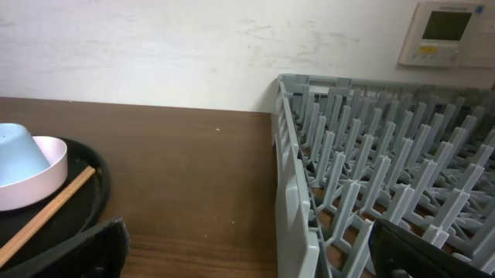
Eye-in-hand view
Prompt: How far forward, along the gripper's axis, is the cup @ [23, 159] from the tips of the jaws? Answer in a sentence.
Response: The approach-axis offset between the TCP and the cup @ [23, 159] is 188 mm.

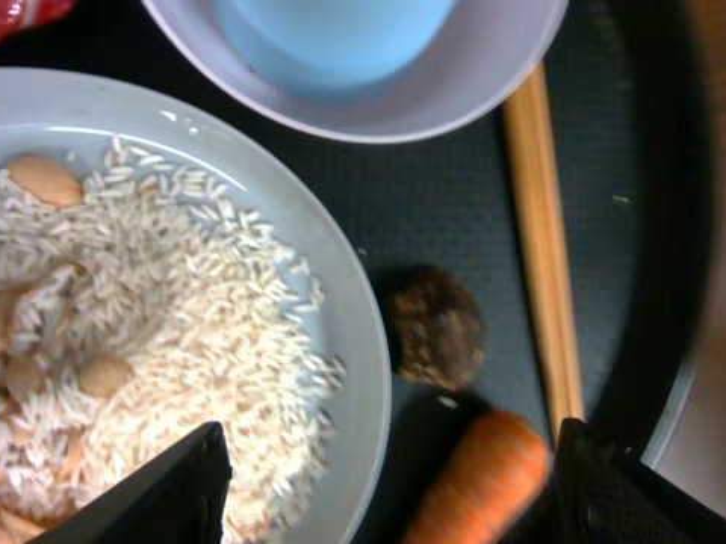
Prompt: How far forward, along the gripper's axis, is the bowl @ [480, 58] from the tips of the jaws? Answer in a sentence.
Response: The approach-axis offset between the TCP and the bowl @ [480, 58] is 82 mm.

